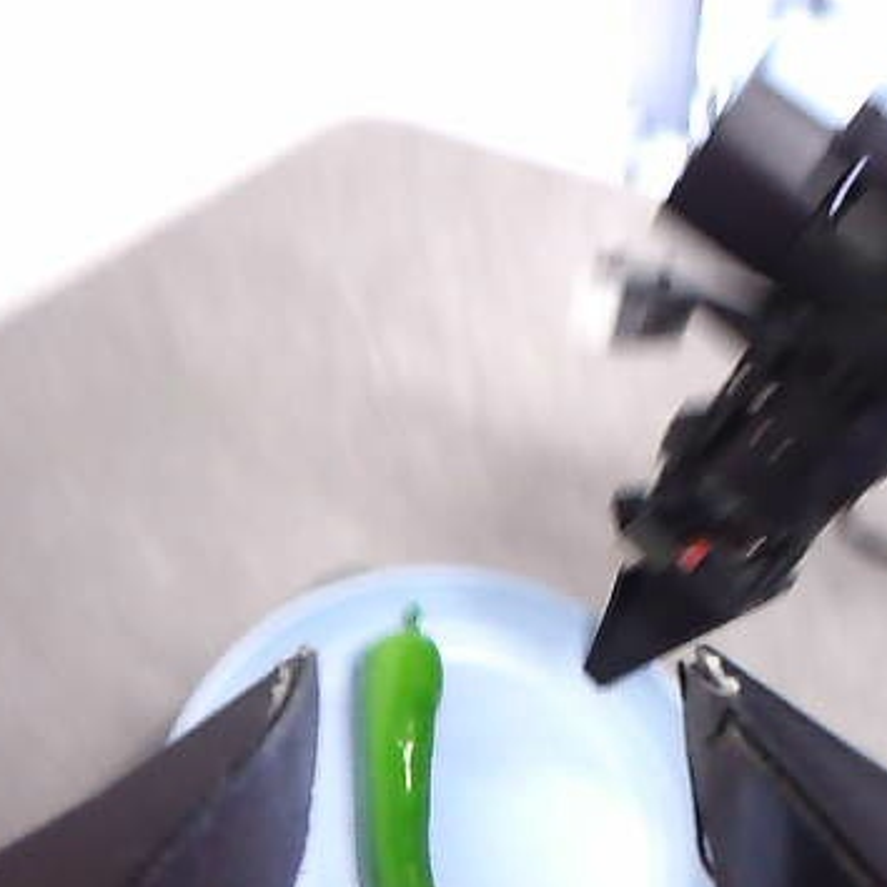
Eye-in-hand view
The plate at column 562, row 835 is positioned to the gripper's right.
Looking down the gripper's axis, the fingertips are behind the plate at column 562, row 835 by 30.5 centimeters.
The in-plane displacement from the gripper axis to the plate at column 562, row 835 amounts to 2.6 centimeters right and 26.6 centimeters down.
